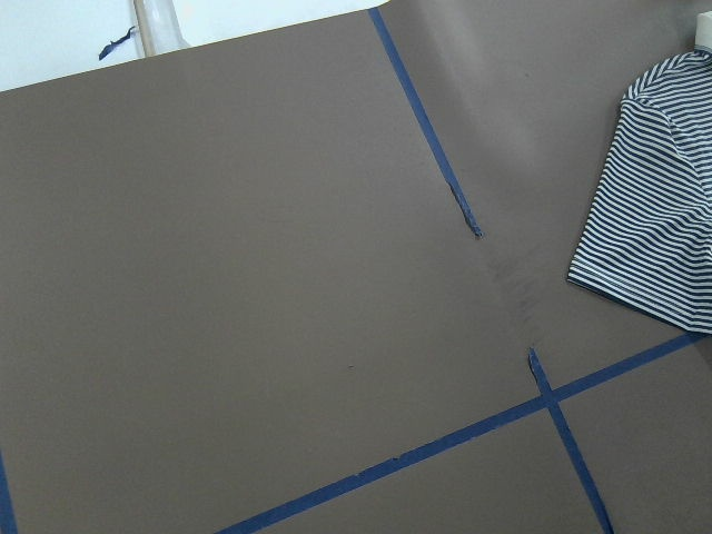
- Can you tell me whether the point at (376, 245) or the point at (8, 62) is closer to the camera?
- The point at (376, 245)
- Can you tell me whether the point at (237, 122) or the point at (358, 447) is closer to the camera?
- The point at (358, 447)
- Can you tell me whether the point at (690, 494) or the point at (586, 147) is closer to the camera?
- The point at (690, 494)
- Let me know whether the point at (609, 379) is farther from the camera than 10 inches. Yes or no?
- Yes
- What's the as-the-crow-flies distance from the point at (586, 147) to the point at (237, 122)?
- Around 12.9 inches
